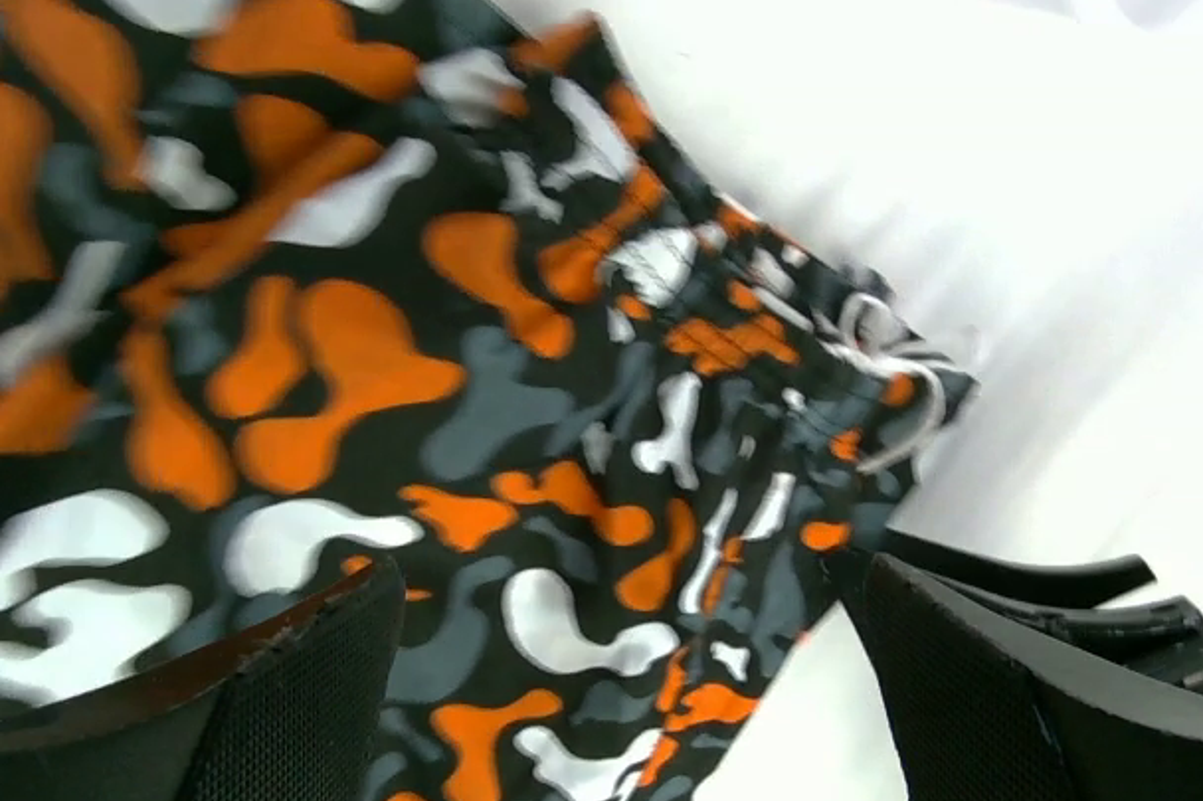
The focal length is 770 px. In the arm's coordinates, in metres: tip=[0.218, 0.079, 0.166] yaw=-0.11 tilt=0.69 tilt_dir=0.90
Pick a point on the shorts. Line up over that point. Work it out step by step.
Shorts: pixel (432, 313)
Going straight down, the gripper lands at: (494, 448)
Offset right in the image ~ -0.017 m
Offset up in the image ~ 0.042 m
Image right, in the arm's axes = (cos(yaw), sin(yaw)) = (cos(-0.11), sin(-0.11)) = (0.994, -0.110)
Image up, in the arm's axes = (-sin(yaw), cos(yaw)) = (0.110, 0.994)
Move = offset right * image right + offset up * image up = -0.017 * (0.994, -0.110) + 0.042 * (0.110, 0.994) = (-0.012, 0.044) m
New position = tip + move = (0.218, 0.079) + (-0.012, 0.044) = (0.206, 0.123) m
Length of the move = sqrt((-0.012)**2 + 0.044**2) = 0.046 m
Lined up to begin with (within 0.02 m)? 0.046 >= 0.02, so no
